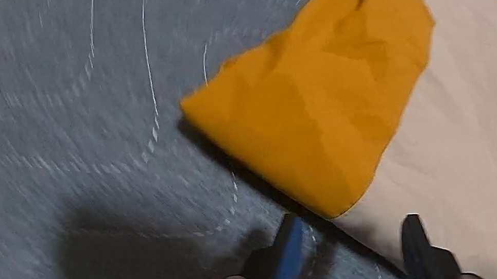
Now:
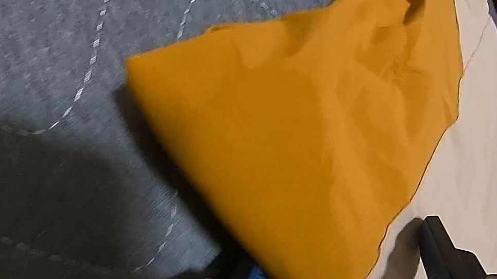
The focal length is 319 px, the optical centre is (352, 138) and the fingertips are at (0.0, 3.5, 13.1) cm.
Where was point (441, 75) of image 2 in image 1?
[398, 37]
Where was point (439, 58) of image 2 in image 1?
[392, 25]
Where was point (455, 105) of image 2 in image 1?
[424, 53]
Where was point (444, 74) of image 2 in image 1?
[402, 35]
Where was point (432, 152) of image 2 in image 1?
[407, 97]
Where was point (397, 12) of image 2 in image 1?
[351, 2]
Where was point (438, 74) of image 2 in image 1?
[394, 38]
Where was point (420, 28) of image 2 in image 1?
[368, 9]
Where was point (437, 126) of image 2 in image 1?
[407, 76]
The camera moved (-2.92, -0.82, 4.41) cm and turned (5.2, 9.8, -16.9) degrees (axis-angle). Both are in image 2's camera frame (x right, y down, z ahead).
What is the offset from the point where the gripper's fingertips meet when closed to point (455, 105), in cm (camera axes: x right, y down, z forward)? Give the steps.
Match in image 1: (424, 53)
Lens distortion: small
With the camera's turn undone = (424, 53) rotated by (-5.2, -9.8, 16.9) degrees = (385, 100)
Shift in x = 385 - 455 = -70 px
Pixels from centre = 385 - 352 = 33 px
Depth = (focal length * move right - pixels from centre * move ahead) / shift = (319 * (-2.92) - 33 * 4.41) / (-70) = (-931.48 - 145.53) / (-70) = -1077.01 / (-70) = 15.4 cm
Right of the camera ~ 5.2 cm
Down from the camera ~ -1.7 cm
From the fingertips = (right, down, depth) - fingertips = (5.2, -1.7, 15.4) - (0.0, 3.5, 13.1) = (5.2, -5.2, 2.3) cm
Between the fingers? no
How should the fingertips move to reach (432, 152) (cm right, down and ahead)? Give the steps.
Match in image 1: (407, 97)
Lens distortion: small
With the camera's turn undone = (407, 97) rotated by (-5.2, -9.8, 16.9) degrees = (358, 136)
Shift in x = 358 - 432 = -74 px
Pixels from centre = 358 - 352 = 6 px
Depth = (focal length * move right - pixels from centre * move ahead) / shift = (319 * (-2.92) - 6 * 4.41) / (-74) = (-931.48 - 26.46) / (-74) = -957.94 / (-74) = 12.9 cm
Right of the camera = (x - centre x) * depth / focal length = (432 - 352) * 12.9 / 319 = 3.2 cm
Down from the camera = (y - centre y) * depth / focal length = (152 - 138) * 12.9 / 319 = 0.6 cm
From the fingertips = (right, down, depth) - fingertips = (3.2, 0.6, 12.9) - (0.0, 3.5, 13.1) = (3.2, -2.9, -0.2) cm
Between the fingers? no
